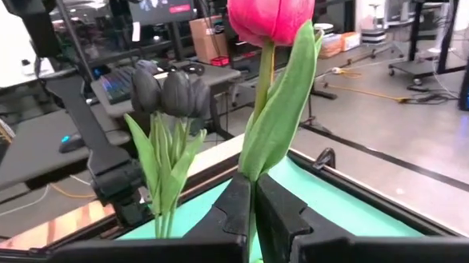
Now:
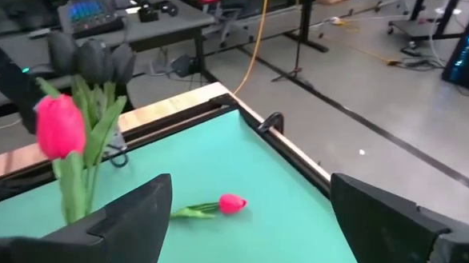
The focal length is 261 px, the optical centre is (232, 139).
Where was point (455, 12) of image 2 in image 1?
[450, 49]
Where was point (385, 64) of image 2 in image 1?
[396, 102]
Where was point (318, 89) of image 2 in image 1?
[337, 133]
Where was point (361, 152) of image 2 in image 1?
[399, 191]
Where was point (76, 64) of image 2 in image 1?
[159, 99]
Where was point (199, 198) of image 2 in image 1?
hidden
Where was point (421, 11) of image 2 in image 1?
[416, 53]
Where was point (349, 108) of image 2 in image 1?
[373, 148]
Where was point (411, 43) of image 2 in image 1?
[416, 81]
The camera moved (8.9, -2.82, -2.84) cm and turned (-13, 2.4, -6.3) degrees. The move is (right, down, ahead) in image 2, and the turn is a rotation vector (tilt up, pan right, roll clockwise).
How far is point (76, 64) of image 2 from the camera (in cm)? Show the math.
In image 1: (159, 99)
Lens distortion: small
Without the rotation = (159, 99) rotated by (13, -2.4, 6.3) degrees = (150, 25)
Shift in x = 150 - 76 = 74 px
Pixels from centre = 150 - 232 = -82 px
Depth = (focal length × move right - pixels from centre × move ahead) / shift = (261 × 8.9 - (-82) × (-2.84)) / 74 = (2322.9 - 232.88) / 74 = 2090.02 / 74 = 28.2 cm
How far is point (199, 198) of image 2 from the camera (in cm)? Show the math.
In image 1: hidden, so can't triangulate
Depth ≈ 48.7 cm
